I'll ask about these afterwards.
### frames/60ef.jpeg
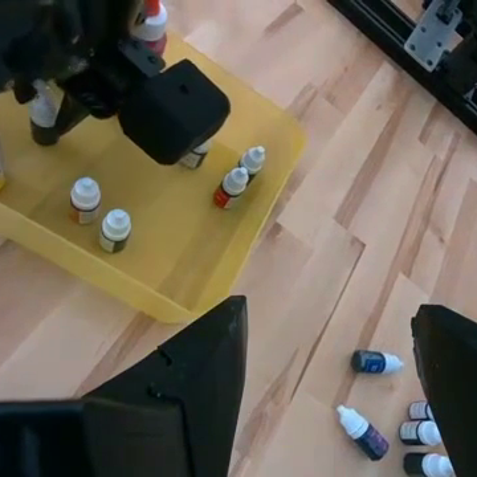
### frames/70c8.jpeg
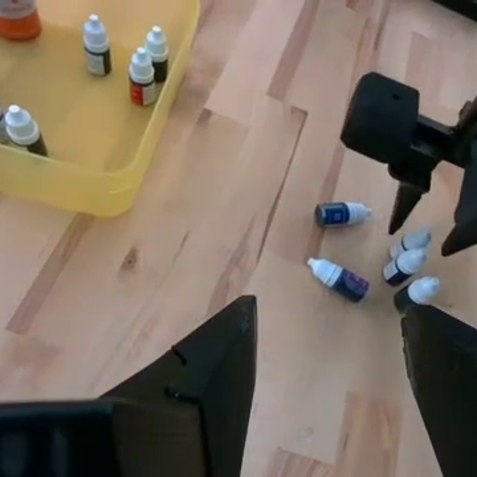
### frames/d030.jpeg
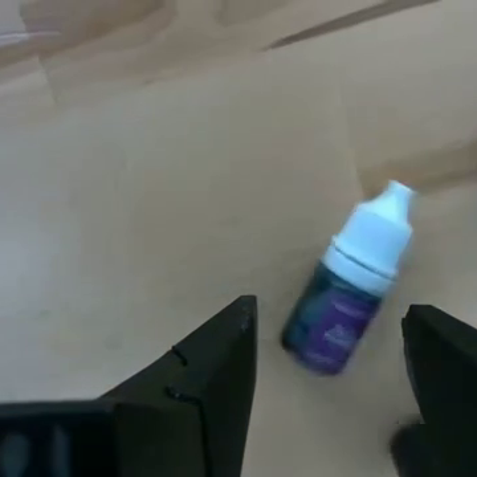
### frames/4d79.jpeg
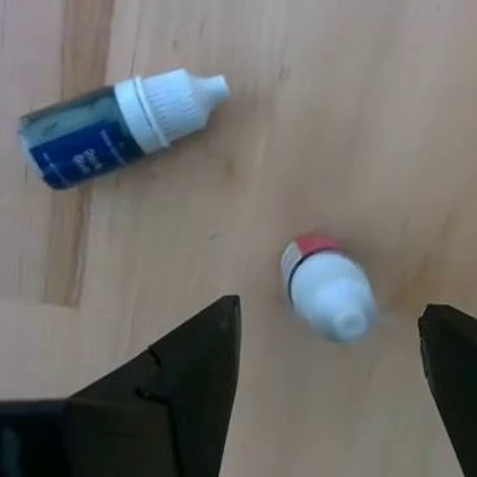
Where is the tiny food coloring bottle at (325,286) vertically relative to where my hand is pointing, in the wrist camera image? Roughly 1.4 cm up.
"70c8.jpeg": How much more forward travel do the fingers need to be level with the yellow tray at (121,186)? 16.6 cm ahead.
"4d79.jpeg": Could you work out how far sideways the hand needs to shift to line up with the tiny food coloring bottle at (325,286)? My estimate is 0.4 cm left.
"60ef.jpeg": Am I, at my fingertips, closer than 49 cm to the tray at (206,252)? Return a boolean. True
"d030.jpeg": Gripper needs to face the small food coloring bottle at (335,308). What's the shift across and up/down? Just 0.1 cm left and 0.6 cm up.
